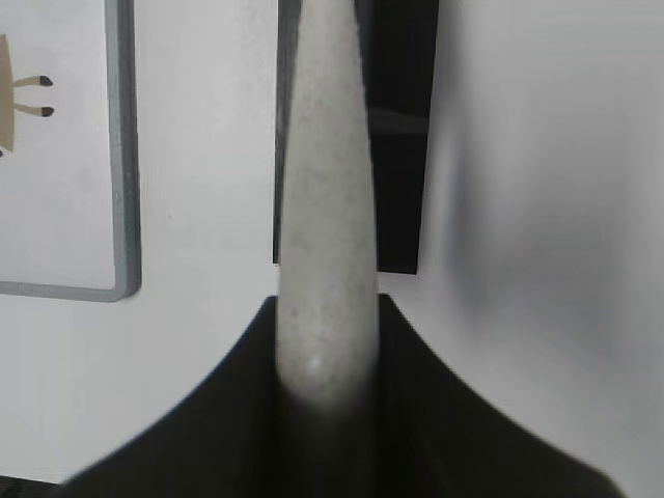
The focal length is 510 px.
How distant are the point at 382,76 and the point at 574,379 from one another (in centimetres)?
19.4

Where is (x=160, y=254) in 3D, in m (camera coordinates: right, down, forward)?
(-0.100, 0.015, 0.294)

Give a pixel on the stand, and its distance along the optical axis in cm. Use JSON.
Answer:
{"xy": [400, 155], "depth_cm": 26.3}

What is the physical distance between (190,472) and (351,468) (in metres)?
0.04

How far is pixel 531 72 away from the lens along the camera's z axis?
0.25 m

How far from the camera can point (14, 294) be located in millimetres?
305

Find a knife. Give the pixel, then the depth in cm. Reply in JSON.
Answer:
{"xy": [323, 206], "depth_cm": 9.4}

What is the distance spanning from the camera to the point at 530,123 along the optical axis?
10.14 inches

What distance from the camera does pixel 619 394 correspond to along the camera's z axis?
28.2 cm

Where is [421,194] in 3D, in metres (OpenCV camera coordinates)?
(0.046, -0.018, 0.267)

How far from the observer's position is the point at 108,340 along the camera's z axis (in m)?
0.31

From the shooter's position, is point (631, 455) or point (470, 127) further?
point (631, 455)

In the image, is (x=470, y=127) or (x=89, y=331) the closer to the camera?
(x=470, y=127)

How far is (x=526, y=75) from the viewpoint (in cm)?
25.3

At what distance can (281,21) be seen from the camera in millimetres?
257

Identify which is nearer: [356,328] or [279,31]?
[356,328]

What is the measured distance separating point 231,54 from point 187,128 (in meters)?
0.05

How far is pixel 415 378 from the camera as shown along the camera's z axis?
80mm

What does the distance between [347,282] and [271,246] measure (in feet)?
0.65
